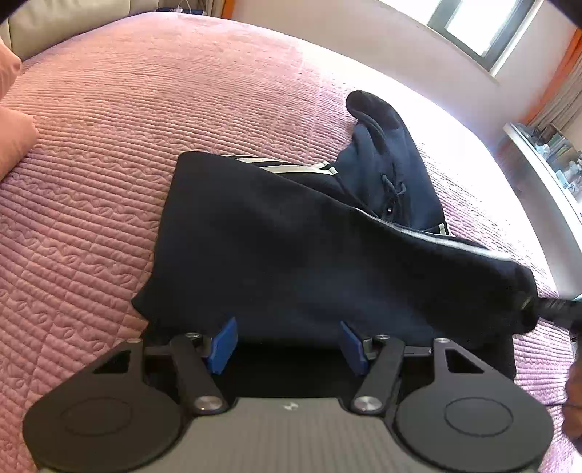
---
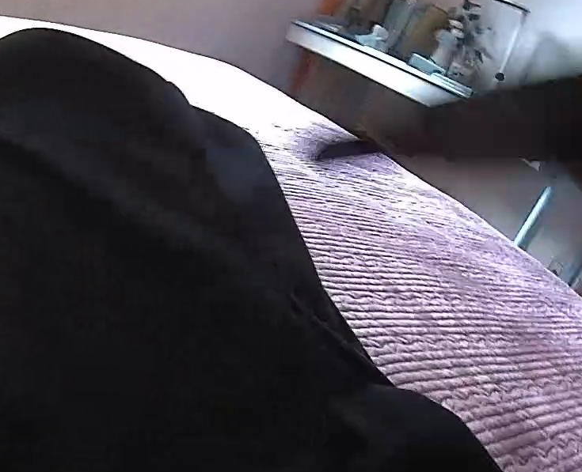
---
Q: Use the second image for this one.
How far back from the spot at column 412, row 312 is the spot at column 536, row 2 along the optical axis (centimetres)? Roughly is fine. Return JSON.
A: {"result_cm": 160}
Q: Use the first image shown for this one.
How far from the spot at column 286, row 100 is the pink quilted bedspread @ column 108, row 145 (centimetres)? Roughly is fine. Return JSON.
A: {"result_cm": 34}
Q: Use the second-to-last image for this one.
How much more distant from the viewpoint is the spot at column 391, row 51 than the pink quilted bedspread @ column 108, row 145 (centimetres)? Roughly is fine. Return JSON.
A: {"result_cm": 102}
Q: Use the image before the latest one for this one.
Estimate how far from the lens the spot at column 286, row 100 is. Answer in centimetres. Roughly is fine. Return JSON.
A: {"result_cm": 47}
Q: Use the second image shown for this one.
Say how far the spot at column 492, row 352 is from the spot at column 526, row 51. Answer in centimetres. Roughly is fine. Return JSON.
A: {"result_cm": 199}
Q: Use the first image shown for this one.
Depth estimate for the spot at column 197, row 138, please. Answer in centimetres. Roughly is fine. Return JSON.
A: {"result_cm": 33}
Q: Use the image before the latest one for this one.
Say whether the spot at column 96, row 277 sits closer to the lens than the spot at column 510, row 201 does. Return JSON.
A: {"result": true}
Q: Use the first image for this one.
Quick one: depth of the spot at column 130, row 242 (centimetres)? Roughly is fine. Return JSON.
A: {"result_cm": 23}
